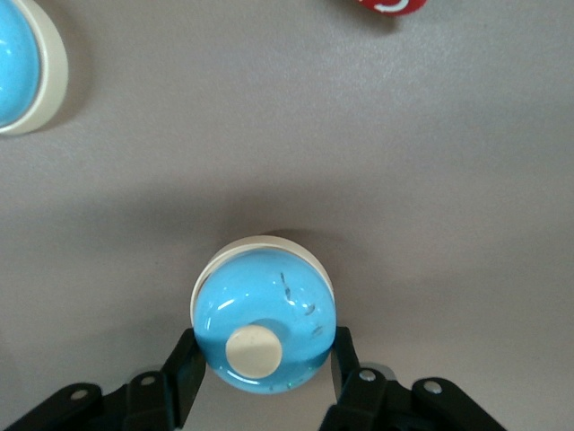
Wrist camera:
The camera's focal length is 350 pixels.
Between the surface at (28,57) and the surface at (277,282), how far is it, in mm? around 133 mm
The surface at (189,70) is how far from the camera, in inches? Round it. around 6 in
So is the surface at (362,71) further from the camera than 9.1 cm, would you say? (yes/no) yes
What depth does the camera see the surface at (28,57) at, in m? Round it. around 0.14 m
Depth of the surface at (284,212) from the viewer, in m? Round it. around 0.17 m
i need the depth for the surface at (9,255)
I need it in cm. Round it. around 17 cm
